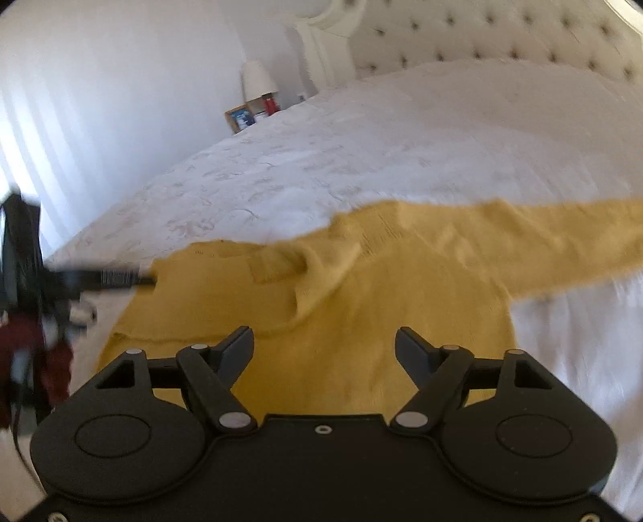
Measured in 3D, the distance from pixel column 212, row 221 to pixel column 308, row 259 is 23 cm.
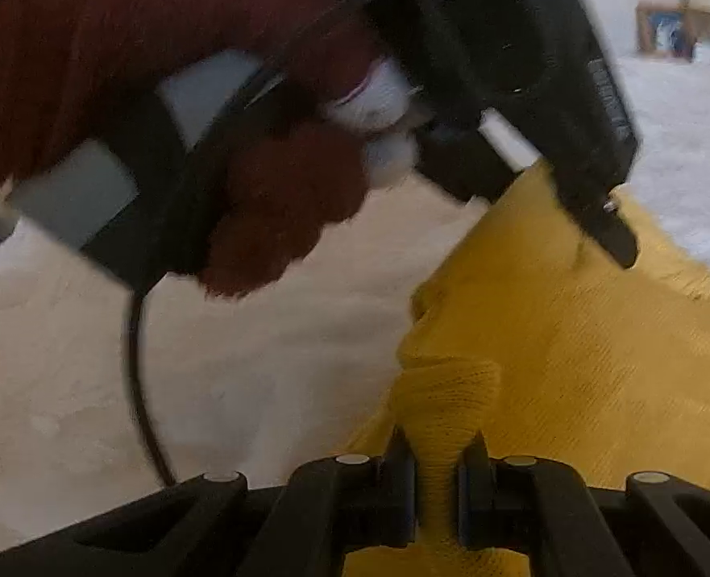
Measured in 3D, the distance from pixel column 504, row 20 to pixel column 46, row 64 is 11 cm.
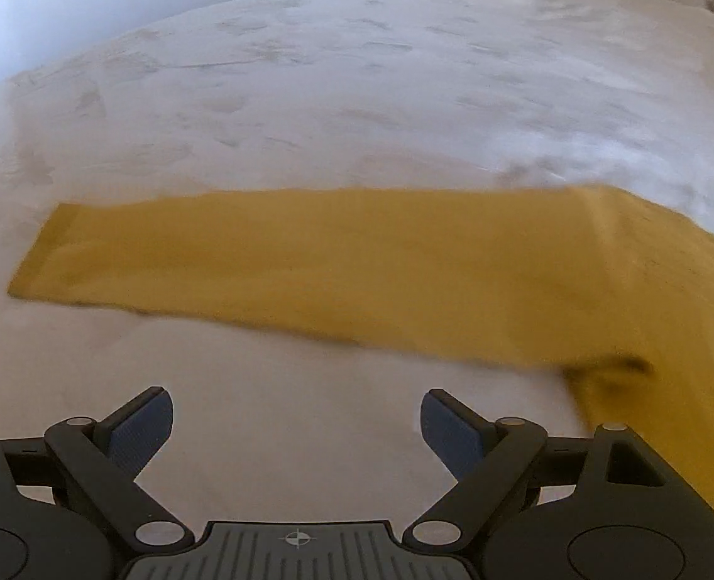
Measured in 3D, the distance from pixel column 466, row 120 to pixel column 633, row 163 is 14 cm.
